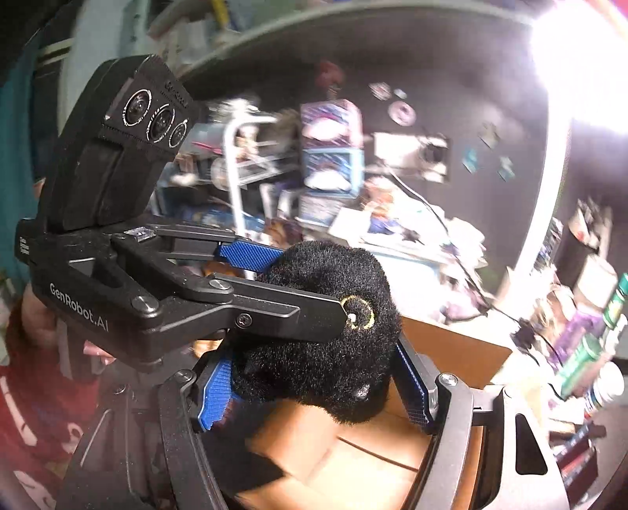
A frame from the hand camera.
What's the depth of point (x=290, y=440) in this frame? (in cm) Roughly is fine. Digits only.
14
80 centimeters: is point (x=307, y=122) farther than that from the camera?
nope
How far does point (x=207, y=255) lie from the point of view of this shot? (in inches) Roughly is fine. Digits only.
6
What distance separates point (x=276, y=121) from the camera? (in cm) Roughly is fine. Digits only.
43
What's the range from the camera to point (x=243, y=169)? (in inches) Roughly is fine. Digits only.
17
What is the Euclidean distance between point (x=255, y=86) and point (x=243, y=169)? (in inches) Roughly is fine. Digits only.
13
